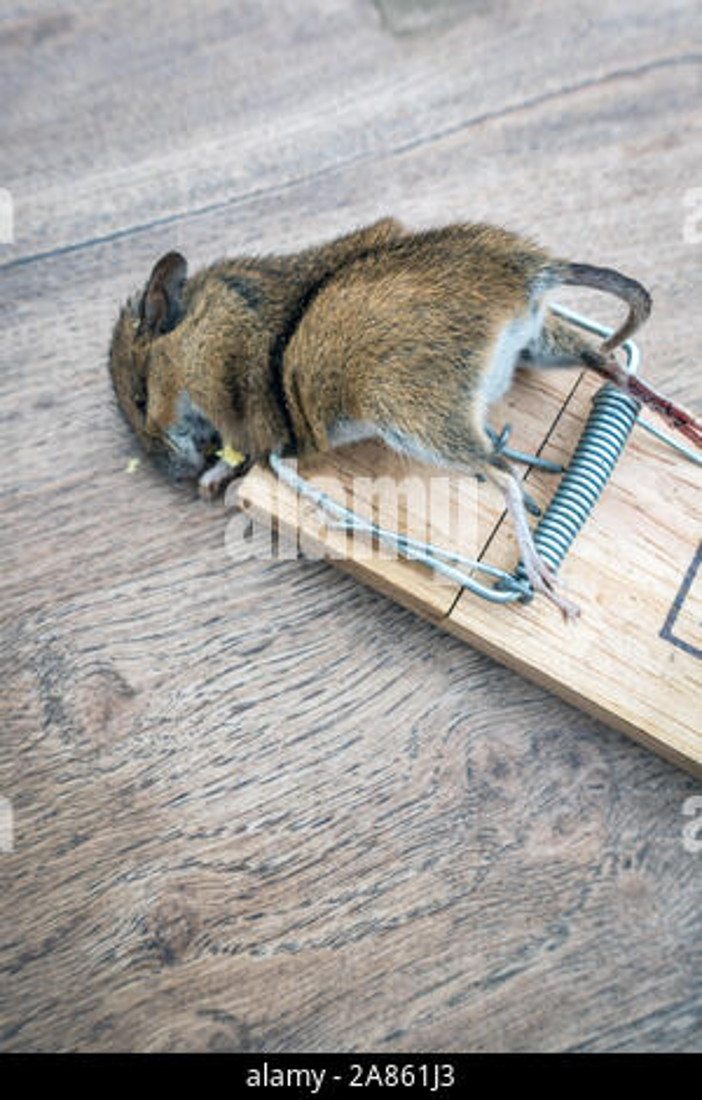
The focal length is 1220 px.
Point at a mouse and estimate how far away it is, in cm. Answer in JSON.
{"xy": [354, 354], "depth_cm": 17.0}
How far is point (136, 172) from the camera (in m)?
0.224
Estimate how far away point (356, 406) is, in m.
0.173
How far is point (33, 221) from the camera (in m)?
0.220
